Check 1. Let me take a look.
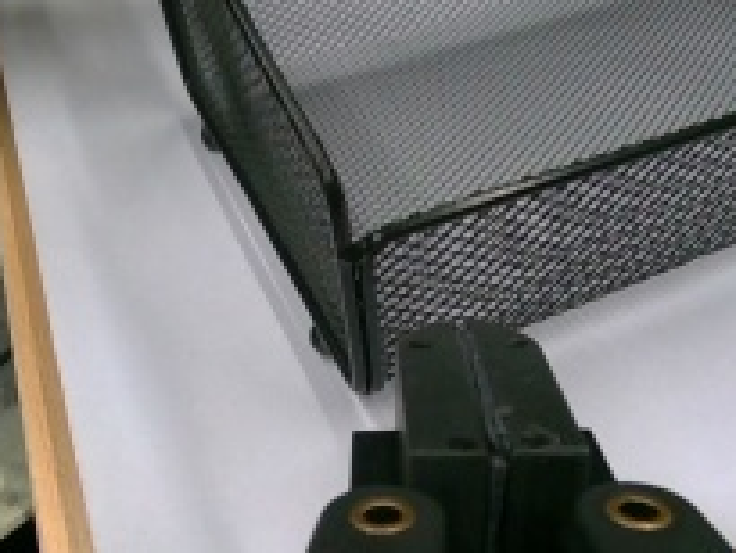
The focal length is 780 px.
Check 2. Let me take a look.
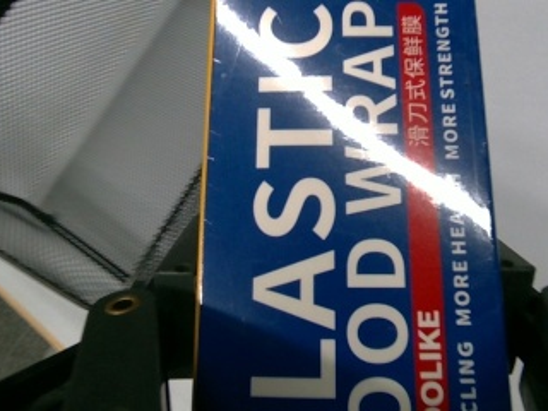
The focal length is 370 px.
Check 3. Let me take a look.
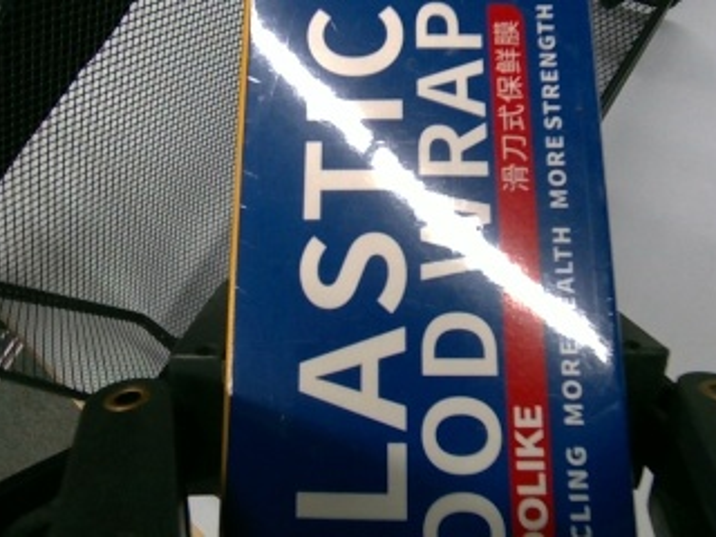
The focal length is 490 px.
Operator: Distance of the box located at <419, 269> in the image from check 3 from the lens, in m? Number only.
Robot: 0.073
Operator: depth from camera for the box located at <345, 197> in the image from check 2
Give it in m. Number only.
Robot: 0.071
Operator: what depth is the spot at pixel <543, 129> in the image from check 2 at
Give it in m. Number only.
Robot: 0.233
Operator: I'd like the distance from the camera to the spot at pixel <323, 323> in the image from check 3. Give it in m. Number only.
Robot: 0.073
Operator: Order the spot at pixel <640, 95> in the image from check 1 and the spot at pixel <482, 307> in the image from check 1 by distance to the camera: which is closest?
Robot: spot at pixel <482, 307> in the image from check 1
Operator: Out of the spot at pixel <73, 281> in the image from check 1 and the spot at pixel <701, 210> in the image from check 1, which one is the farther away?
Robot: spot at pixel <73, 281> in the image from check 1
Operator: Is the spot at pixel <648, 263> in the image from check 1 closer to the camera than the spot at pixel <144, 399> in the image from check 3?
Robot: no
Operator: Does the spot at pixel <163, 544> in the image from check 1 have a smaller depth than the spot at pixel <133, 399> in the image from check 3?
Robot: no
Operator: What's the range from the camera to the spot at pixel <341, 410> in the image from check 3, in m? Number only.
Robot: 0.070
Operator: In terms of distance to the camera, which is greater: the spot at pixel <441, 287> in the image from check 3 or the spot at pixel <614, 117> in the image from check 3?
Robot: spot at pixel <614, 117> in the image from check 3
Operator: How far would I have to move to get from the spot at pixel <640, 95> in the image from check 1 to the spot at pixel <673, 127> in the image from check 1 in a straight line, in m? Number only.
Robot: 0.023
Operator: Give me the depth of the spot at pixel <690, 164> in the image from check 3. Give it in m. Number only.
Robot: 0.233
